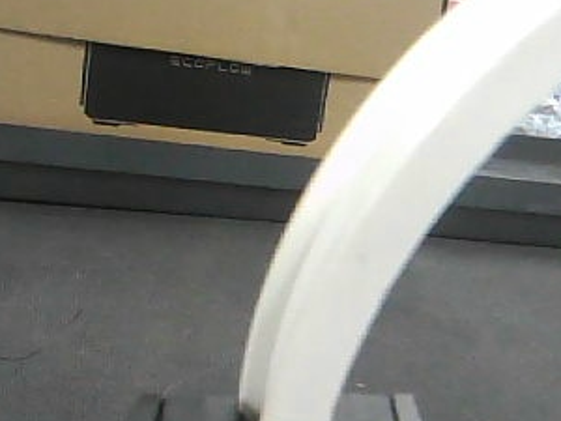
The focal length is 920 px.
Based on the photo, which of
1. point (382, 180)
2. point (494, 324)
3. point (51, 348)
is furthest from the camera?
point (494, 324)

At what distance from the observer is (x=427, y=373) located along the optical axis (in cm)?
75.3

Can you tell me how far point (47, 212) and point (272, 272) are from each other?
81.7 cm

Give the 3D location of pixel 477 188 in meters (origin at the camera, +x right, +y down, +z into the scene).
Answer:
(0.209, -0.025, 0.988)

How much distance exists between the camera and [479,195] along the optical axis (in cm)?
99.0

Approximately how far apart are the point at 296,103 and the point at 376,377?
1.109 ft

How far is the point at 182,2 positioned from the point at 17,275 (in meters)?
0.32

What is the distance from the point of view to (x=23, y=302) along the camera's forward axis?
737mm

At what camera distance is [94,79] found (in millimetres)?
917

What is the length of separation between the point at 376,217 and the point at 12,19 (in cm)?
85.8

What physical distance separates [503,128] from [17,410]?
1.907 feet

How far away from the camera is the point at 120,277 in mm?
799

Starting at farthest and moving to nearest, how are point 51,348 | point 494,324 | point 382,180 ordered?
point 494,324, point 51,348, point 382,180

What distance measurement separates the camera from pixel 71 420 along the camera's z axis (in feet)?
2.02

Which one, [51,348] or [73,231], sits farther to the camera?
[73,231]

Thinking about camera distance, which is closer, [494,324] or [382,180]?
[382,180]

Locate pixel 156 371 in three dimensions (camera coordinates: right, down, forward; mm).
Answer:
(-93, 119, 683)

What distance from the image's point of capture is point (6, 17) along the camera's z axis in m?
0.88

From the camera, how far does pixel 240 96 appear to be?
0.95m

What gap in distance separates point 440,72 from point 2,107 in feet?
2.87

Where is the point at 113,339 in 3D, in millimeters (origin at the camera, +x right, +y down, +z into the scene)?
(-130, 99, 711)

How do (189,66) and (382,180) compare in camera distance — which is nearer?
(382,180)

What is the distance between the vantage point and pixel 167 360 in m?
0.70
